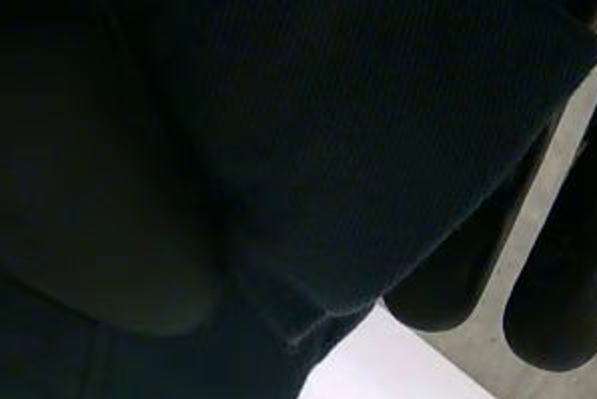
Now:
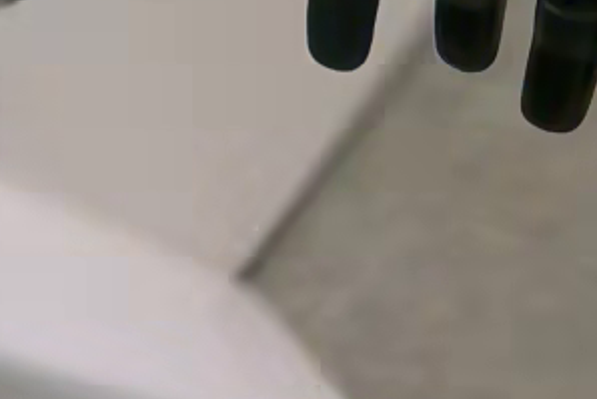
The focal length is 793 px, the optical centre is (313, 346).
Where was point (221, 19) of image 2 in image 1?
out of view
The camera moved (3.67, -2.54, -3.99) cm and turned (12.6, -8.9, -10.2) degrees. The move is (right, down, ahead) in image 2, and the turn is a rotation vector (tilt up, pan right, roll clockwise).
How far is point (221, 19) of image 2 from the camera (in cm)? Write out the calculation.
Match in image 1: out of view, so can't triangulate
Estimated depth ≈ 76.5 cm
